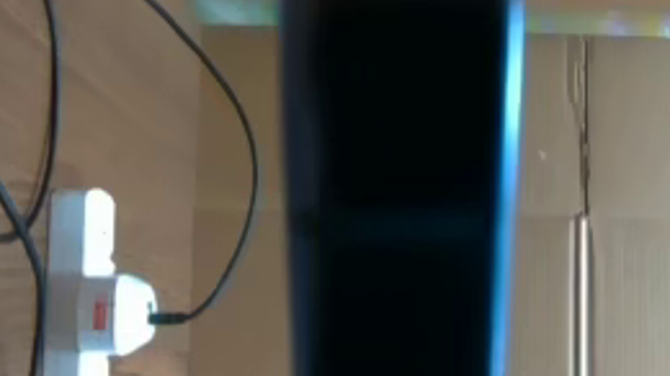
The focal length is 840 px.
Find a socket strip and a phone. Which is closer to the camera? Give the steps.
Socket strip: pixel (81, 351), depth ≈ 52.1 cm
Phone: pixel (403, 194), depth ≈ 5.0 cm
Compare the depths: 5.0 < 52.1
Closer: phone
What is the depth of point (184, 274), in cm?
90.1
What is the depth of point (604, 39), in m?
0.972
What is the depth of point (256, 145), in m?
0.959
